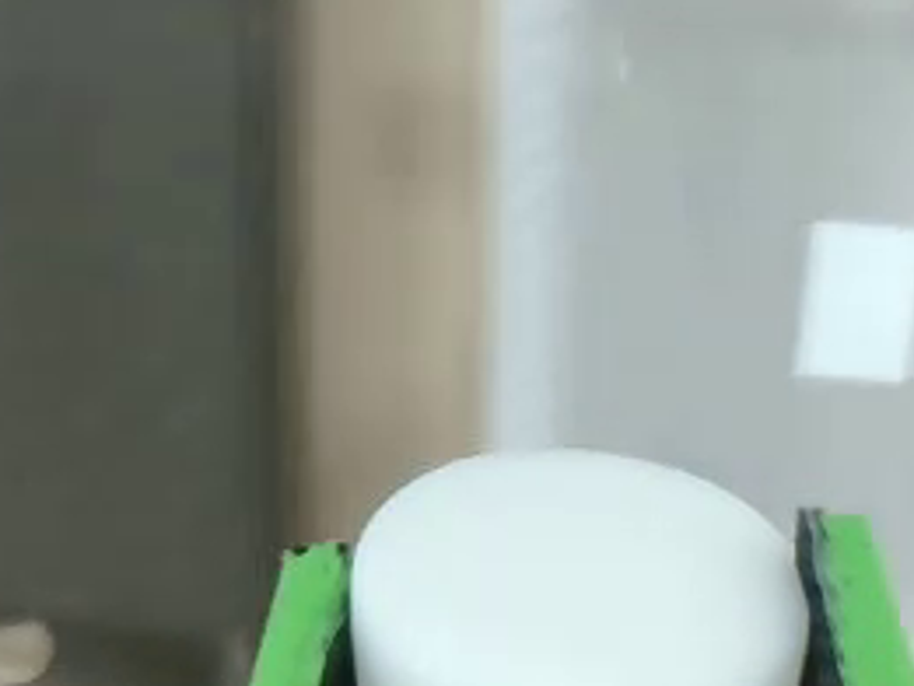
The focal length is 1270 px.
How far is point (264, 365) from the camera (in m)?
0.41
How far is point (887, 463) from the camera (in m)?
0.41
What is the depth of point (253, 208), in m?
0.39
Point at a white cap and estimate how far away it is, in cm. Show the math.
Pixel: (576, 621)
Edges: (355, 638), (803, 638)
Span in pixels = 803 - 355 = 448 px
Real span: about 4.8 cm
Distance = focal length * real span / span in pixels = 1270 * 4.8 / 448 = 13.6 cm
